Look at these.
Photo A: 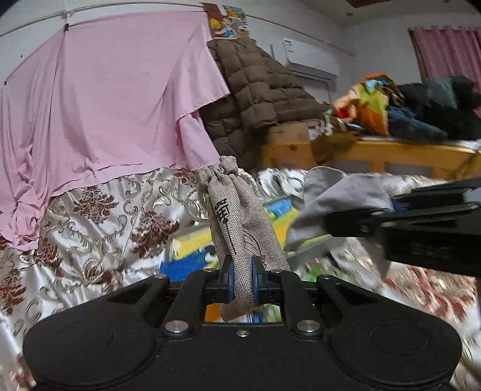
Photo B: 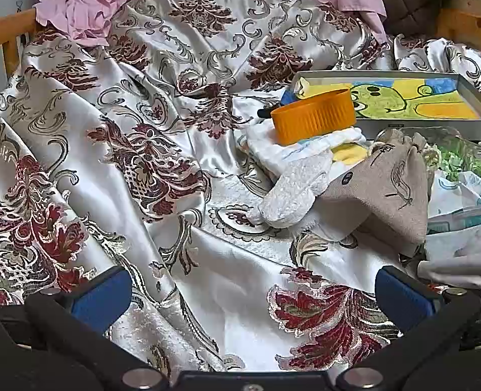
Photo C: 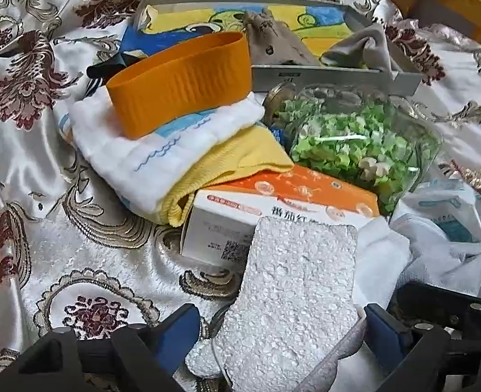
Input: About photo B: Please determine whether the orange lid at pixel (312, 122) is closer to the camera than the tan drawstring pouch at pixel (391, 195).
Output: No.
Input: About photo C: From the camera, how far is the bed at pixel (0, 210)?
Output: 19.0 centimeters.
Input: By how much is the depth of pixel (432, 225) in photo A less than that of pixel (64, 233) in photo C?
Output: 13.4 centimeters.
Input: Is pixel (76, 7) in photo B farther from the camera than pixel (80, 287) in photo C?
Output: Yes.
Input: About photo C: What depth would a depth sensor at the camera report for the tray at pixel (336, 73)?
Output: 35.0 centimeters.
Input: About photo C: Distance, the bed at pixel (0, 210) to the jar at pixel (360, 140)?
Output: 27.9 centimeters.
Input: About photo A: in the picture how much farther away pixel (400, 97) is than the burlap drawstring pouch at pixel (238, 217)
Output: 41.5 centimeters.
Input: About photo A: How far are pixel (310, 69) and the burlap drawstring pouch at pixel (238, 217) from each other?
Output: 193.6 centimeters.
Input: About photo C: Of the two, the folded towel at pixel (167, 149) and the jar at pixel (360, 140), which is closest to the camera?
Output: The folded towel.
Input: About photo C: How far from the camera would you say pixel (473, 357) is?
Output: 6.8 centimeters.
